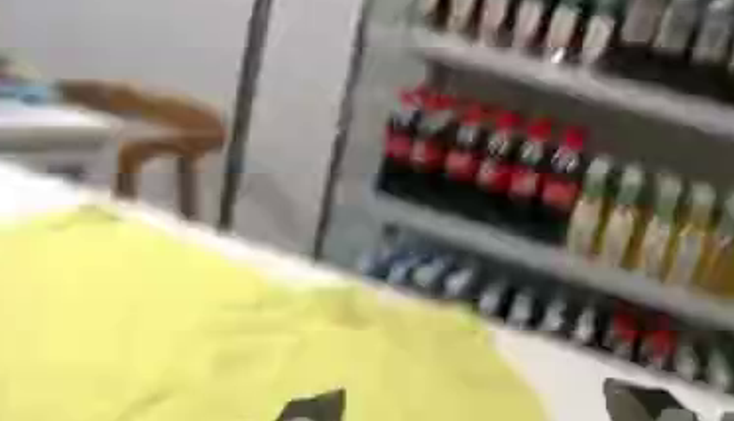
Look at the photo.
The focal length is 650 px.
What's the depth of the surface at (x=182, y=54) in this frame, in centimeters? 237.4 cm.
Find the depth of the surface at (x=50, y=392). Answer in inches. 12.8 in.
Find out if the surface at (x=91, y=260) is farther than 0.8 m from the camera No.
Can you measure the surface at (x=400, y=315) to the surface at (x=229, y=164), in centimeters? 143.0 cm.
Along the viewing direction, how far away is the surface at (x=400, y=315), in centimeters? 45.9 cm.
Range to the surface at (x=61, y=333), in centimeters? 37.5 cm.
